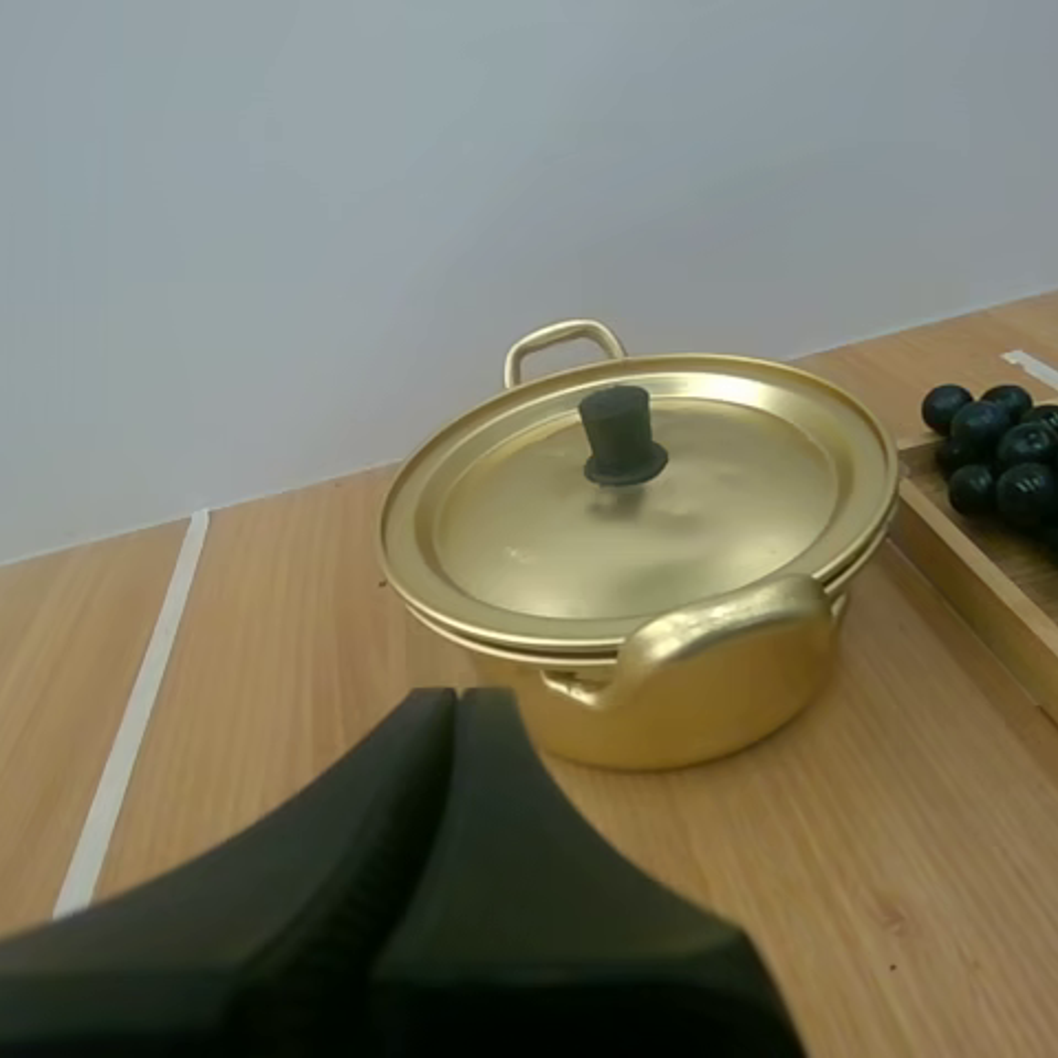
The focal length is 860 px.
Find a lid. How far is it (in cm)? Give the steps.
Location: (534, 534)
Endpoints: (389, 575), (873, 417)
Apparent size = √((873 − 389)² + (575 − 417)²) = 509 px
Actual size ≈ 16.7 cm
Distance = focal length × actual size ÷ apparent size = 860 × 16.7 ÷ 509 = 28.2 cm
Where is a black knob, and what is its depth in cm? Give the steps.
Location: (627, 457)
Endpoints: (617, 386), (628, 484)
Apparent size = √((628 − 617)² + (484 − 386)²) = 99 px
Actual size ≈ 3.2 cm
Distance = focal length × actual size ÷ apparent size = 860 × 3.2 ÷ 99 = 27.8 cm
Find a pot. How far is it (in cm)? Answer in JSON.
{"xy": [638, 534], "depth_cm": 25.6}
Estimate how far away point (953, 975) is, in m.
0.205
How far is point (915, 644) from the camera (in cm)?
29.7
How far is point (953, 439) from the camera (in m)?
0.330
